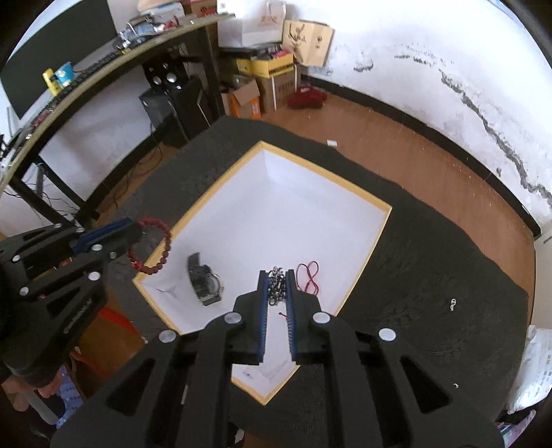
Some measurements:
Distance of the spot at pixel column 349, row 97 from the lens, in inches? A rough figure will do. 52 inches.
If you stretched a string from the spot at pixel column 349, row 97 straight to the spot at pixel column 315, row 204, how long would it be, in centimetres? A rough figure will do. 139 centimetres.
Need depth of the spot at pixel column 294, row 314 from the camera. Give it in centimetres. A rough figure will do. 8 centimetres.
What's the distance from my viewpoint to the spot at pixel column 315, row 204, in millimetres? 386 millimetres.
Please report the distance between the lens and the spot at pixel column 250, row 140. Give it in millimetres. 508 millimetres.
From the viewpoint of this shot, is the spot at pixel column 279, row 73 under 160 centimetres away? Yep.
